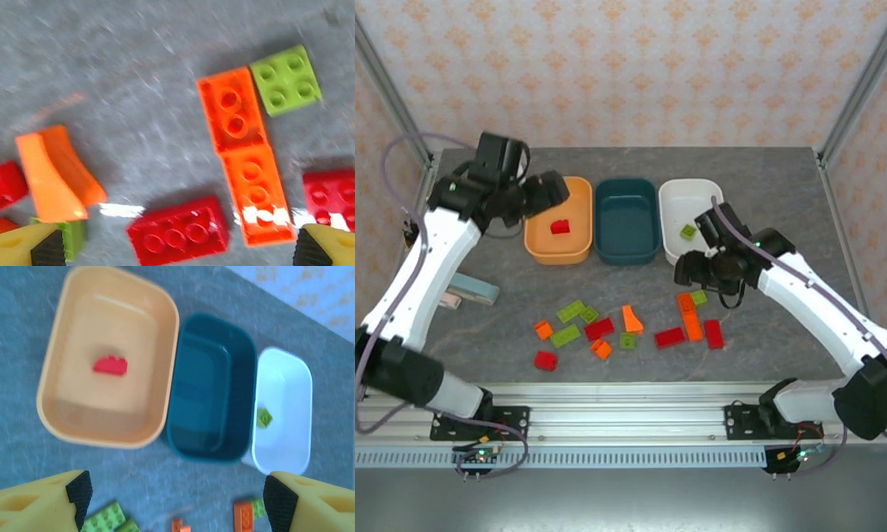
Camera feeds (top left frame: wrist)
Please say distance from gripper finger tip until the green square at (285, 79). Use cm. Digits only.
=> 13.7
